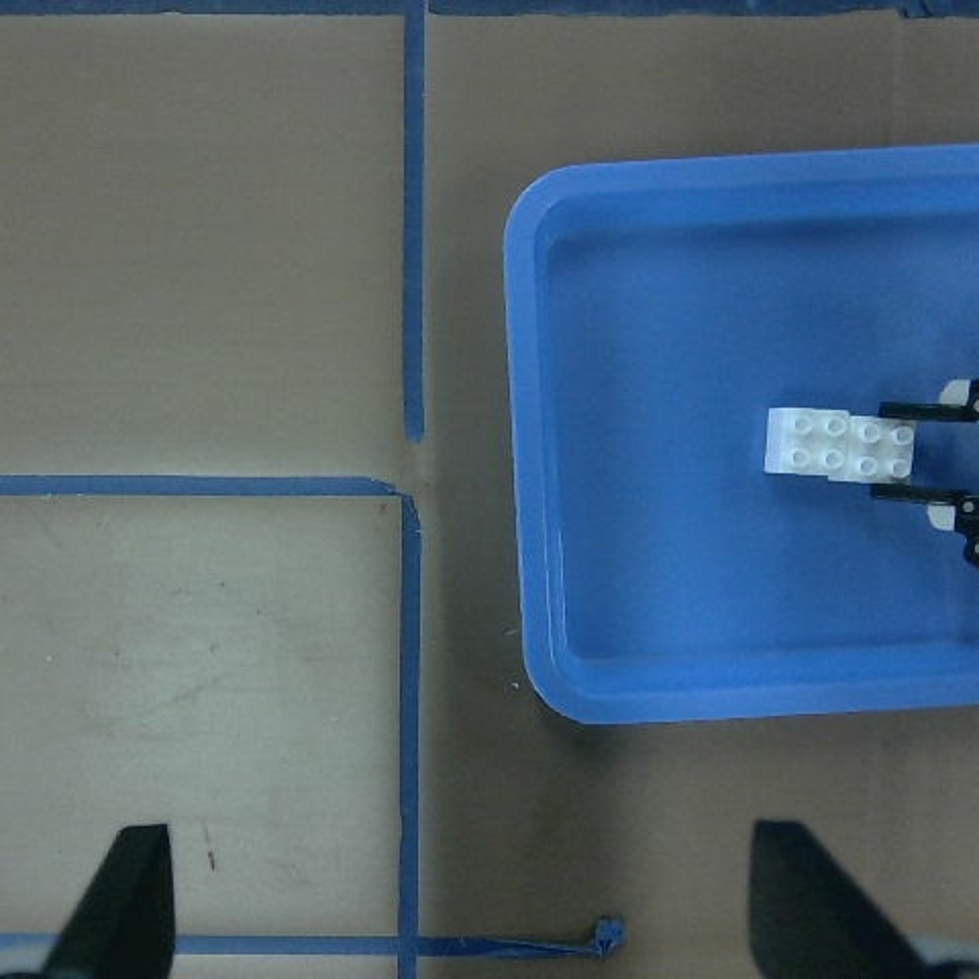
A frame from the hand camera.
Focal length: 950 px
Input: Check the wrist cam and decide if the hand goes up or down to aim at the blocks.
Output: Up.
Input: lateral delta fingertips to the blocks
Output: 0.195 meters right.
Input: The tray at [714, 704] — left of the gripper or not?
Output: No.
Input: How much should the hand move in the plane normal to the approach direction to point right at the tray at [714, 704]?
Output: 0.140 meters right, 0.077 meters down.
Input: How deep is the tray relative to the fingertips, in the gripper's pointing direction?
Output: 0.289 meters.
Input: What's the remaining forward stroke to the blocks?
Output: 0.305 meters.
